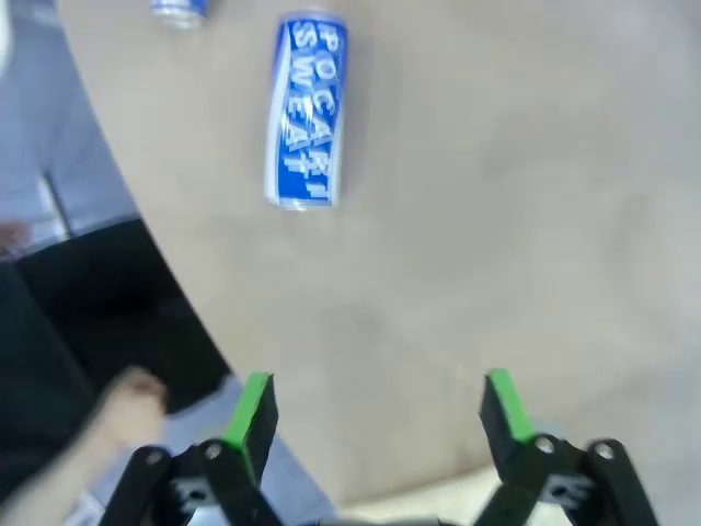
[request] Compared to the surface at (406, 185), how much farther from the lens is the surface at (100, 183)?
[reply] The gap is 112.0 cm.
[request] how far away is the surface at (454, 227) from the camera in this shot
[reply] Looks like 28.9 cm.
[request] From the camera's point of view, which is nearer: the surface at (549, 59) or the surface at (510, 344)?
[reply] The closer one is the surface at (549, 59).
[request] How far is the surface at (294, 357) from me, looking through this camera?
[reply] Somewhere near 34.5 cm.
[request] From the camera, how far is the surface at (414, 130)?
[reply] I'd estimate 27.9 cm.
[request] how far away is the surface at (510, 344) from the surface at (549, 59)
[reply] ~22.5 cm
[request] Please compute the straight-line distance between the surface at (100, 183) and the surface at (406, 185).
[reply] It comes to 158.8 cm.
